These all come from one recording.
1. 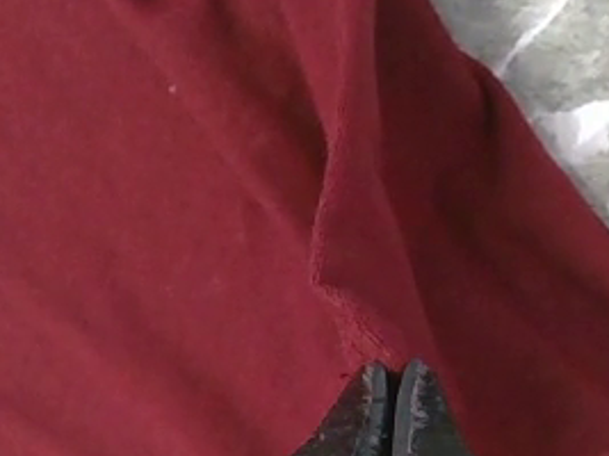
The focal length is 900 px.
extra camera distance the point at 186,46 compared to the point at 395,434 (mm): 133
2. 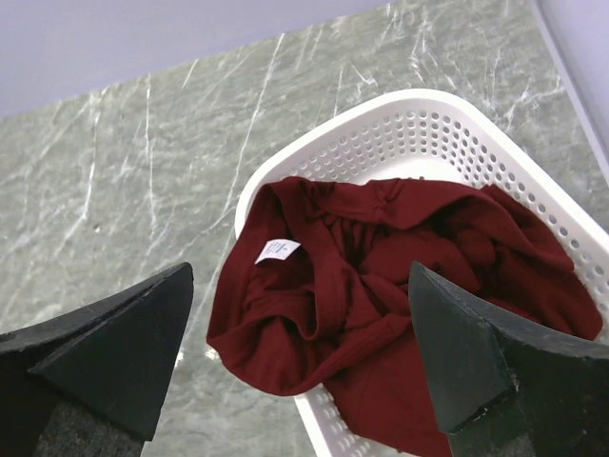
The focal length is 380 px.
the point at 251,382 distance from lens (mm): 263
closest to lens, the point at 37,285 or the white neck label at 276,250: white neck label at 276,250
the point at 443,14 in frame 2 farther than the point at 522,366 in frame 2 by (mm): 427
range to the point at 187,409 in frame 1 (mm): 292
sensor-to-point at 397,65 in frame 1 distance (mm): 223
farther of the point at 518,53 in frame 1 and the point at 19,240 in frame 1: point at 19,240 in frame 1
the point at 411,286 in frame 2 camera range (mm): 147
